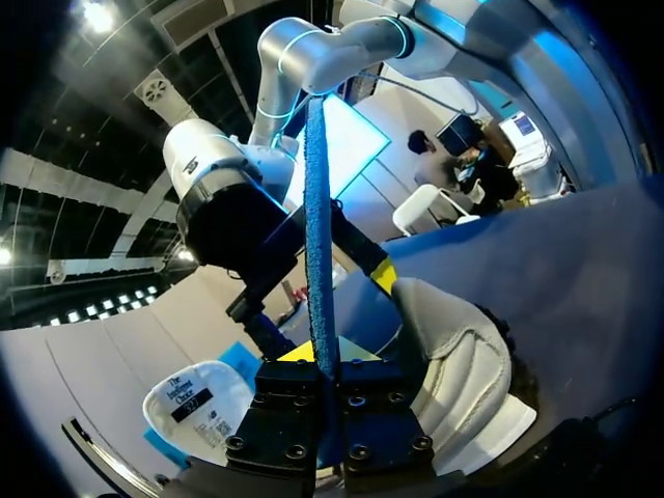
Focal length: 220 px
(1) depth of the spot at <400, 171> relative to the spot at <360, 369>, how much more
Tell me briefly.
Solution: Roughly 1.99 meters.
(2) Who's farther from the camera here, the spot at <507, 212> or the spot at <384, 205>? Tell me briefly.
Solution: The spot at <384, 205>, by depth.
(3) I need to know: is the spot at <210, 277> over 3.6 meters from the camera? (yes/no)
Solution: no
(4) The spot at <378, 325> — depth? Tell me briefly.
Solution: Around 0.37 meters.
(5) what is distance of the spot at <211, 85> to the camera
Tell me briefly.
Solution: The spot at <211, 85> sits about 2.59 meters away.
